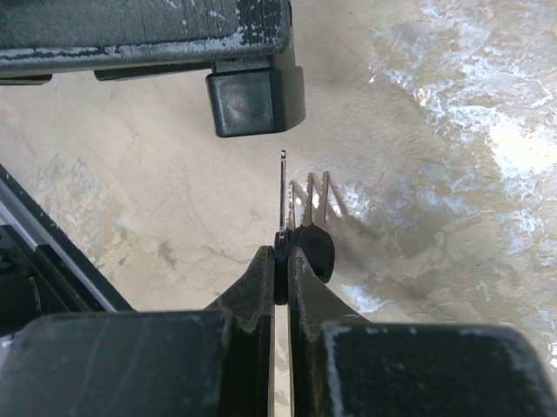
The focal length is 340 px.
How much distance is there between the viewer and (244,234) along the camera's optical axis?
0.758 ft

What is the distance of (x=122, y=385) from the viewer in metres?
0.030

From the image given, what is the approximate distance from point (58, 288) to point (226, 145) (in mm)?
259

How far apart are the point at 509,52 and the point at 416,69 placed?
39 millimetres

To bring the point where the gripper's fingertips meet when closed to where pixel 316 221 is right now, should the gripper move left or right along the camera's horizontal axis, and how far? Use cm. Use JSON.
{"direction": "right", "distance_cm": 2.0}

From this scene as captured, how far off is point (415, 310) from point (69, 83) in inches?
14.01

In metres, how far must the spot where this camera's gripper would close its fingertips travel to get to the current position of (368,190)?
0.066

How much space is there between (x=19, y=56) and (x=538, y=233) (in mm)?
187

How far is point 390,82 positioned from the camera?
175mm

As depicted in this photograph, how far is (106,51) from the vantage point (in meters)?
0.073

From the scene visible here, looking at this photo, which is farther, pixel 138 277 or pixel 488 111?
pixel 138 277

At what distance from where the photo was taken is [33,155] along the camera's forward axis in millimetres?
369

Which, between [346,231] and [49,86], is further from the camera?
[49,86]

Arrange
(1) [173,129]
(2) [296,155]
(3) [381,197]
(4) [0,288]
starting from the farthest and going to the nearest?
(4) [0,288], (1) [173,129], (2) [296,155], (3) [381,197]

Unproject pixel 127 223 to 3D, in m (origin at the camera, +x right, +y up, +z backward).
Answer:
(-0.137, -0.009, -0.295)

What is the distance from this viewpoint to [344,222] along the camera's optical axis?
0.194 m

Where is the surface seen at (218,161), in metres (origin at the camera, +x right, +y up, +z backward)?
(-0.046, 0.036, -0.237)

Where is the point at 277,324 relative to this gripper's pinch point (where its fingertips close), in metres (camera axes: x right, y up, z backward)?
(-0.004, -0.054, -0.074)

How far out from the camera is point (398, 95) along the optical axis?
173 millimetres

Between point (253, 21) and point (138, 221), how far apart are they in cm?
24.5

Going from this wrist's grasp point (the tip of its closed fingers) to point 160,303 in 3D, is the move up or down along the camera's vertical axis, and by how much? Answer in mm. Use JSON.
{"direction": "down", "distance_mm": 57}

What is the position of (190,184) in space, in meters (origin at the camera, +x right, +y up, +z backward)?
(-0.070, 0.022, -0.253)

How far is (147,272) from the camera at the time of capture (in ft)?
0.943

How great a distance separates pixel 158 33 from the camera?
0.248ft

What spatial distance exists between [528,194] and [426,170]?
44 mm

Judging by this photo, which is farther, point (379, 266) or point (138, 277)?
point (138, 277)

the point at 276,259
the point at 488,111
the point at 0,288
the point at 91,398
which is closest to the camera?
the point at 91,398
